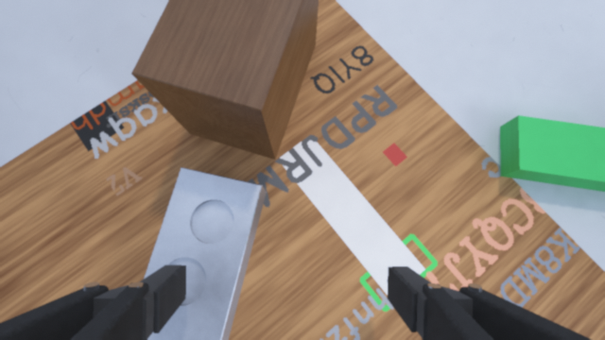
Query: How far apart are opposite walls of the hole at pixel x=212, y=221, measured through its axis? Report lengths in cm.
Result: 2.4
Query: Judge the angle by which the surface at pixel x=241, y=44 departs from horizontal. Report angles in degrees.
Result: 0
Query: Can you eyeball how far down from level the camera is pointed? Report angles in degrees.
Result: 75
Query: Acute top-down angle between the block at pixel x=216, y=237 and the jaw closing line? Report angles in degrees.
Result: 78
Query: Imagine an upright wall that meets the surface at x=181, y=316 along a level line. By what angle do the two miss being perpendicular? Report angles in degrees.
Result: 0
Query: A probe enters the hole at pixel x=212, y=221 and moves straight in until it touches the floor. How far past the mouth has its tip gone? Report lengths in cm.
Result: 0.3
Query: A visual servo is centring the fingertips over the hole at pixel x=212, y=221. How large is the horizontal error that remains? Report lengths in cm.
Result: 5.2
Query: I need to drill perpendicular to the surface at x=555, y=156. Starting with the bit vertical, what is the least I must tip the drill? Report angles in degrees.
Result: 0
